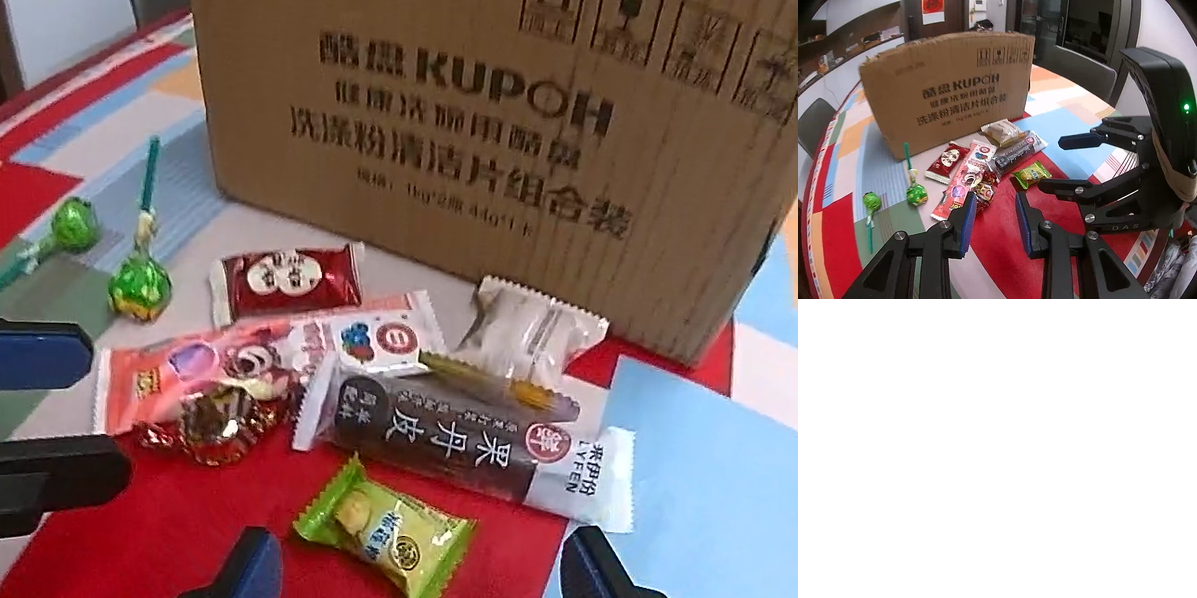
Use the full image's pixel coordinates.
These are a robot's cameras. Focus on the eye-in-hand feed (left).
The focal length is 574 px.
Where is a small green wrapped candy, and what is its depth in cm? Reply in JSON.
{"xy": [383, 530], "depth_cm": 14.8}
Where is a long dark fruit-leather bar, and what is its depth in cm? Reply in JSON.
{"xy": [460, 445], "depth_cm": 16.5}
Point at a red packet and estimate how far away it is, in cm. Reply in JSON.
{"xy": [289, 282], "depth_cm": 20.1}
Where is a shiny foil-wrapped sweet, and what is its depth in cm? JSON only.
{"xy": [219, 426], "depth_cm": 16.3}
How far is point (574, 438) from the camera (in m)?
0.16
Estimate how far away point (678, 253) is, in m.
0.17
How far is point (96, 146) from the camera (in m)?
0.30
